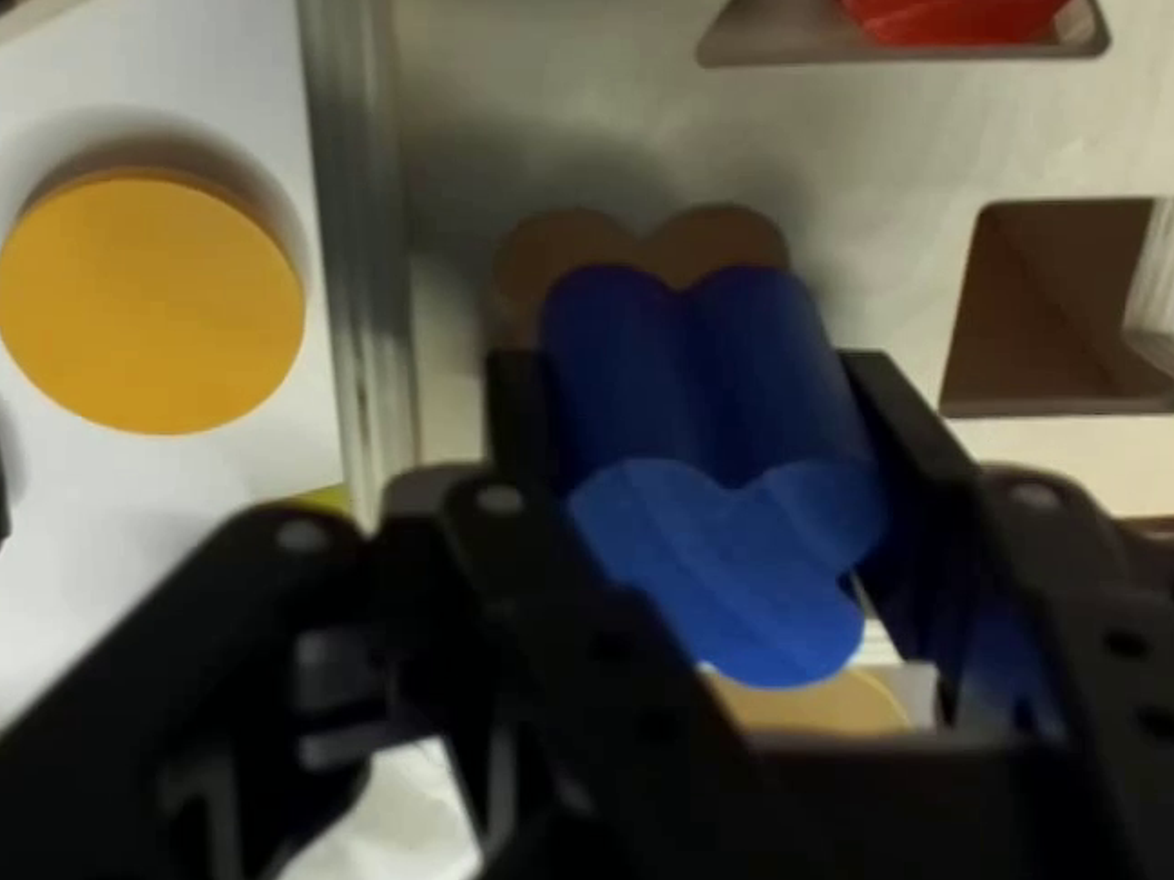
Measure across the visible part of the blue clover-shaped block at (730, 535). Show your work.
Real span ≈ 4.8 cm
Edge pixels: (694, 284), (752, 686)
Span in pixels = √((752 − 694)² + (686 − 284)²) = 406 px
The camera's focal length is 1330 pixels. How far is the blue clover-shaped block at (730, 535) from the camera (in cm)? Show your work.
Distance from the camera = focal length × real span ÷ span in pixels = 1330 × 4.8 ÷ 406 = 15.7 cm
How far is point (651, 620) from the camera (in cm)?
10.0
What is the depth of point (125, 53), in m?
0.290
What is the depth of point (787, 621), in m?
0.144
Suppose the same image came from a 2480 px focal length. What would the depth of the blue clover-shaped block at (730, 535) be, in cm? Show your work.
Distance from the camera = focal length × real span ÷ span in pixels = 2480 × 4.8 ÷ 406 = 29.3 cm
